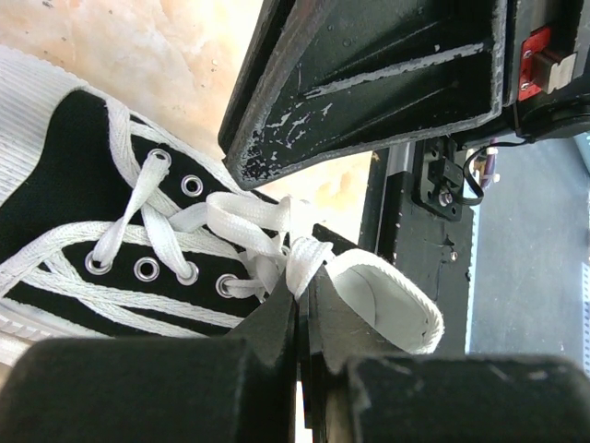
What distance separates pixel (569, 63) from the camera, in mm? 99
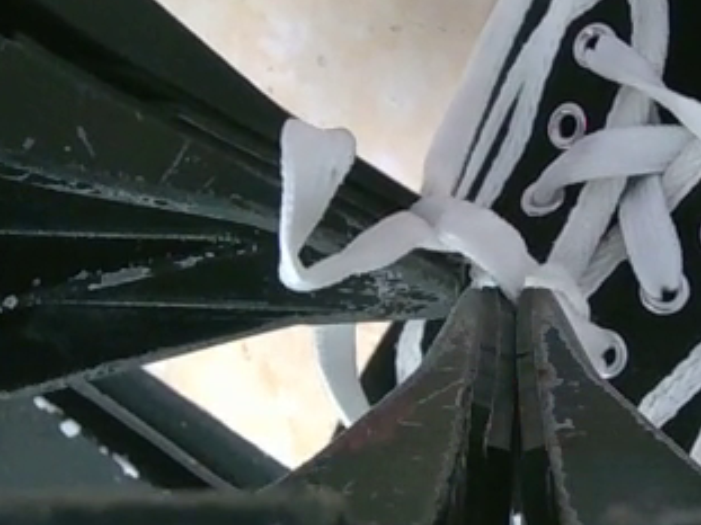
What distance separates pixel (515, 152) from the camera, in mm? 184
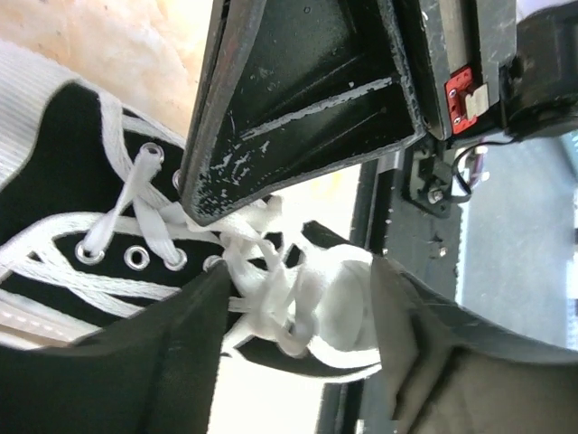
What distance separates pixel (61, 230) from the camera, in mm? 135
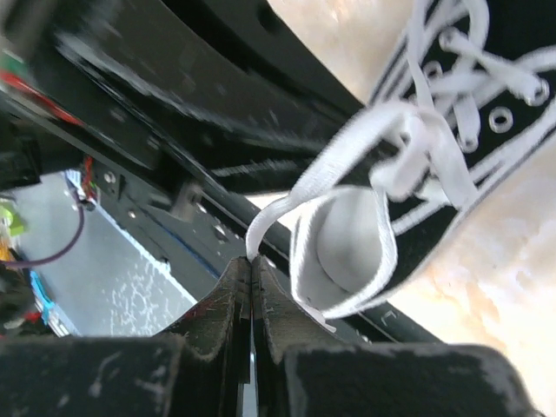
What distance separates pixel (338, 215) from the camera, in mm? 238
